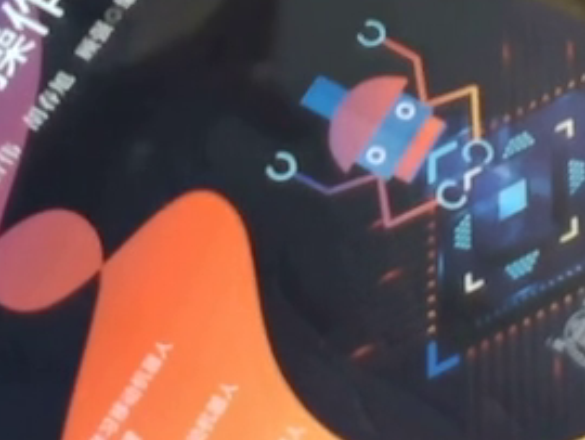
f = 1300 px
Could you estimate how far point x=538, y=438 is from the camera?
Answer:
10.5in, roughly.
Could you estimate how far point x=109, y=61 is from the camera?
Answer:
12.0in, roughly.
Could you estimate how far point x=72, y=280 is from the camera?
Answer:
11.1in, roughly.
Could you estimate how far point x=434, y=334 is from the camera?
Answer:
10.8in, roughly.
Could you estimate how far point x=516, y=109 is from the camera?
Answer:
11.6in, roughly.
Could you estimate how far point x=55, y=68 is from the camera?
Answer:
12.0in, roughly.
